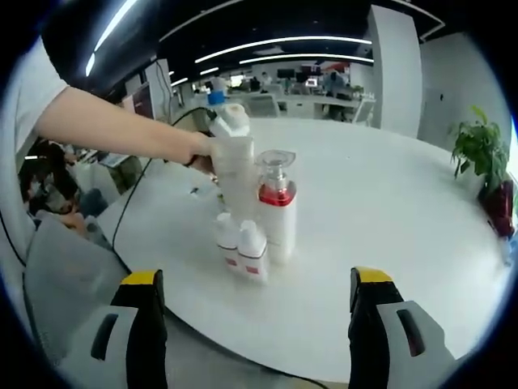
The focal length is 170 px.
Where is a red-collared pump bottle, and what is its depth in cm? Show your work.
Position in the image: (278, 190)
Edges: (258, 207), (295, 206)
Apparent size = √((295 - 258)² + (207 - 206)²) = 37 px
True size ≈ 4.3 cm
Distance from the camera = focal length × true size / apparent size = 170 × 4.3 / 37 = 19.8 cm
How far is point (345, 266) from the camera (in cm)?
22.6
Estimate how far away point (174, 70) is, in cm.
391.4
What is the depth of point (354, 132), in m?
0.765
